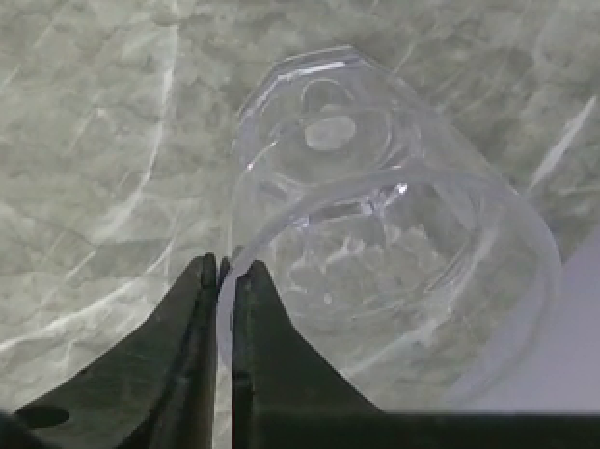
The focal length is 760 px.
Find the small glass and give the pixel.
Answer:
(382, 214)

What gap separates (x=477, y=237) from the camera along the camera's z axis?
252mm

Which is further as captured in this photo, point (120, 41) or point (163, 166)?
point (163, 166)

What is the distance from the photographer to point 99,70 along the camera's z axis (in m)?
0.177

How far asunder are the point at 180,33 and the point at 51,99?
0.115 ft

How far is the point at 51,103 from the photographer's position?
0.585ft

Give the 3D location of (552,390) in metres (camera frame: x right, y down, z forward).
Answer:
(0.090, 0.059, 0.279)

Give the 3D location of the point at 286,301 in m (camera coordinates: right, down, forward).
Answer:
(-0.005, 0.025, 0.248)

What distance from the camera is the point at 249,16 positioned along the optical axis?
0.595 feet

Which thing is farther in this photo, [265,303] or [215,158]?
[215,158]

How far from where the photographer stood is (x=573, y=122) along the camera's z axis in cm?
23.5

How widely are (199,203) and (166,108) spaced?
0.104 feet

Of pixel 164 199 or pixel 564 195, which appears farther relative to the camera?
pixel 564 195

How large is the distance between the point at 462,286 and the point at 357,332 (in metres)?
0.038

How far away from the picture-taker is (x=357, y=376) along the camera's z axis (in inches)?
10.84

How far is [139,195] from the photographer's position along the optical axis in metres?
0.202

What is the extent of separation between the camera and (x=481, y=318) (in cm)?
27.1

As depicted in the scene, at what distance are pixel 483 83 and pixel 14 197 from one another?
13.1cm
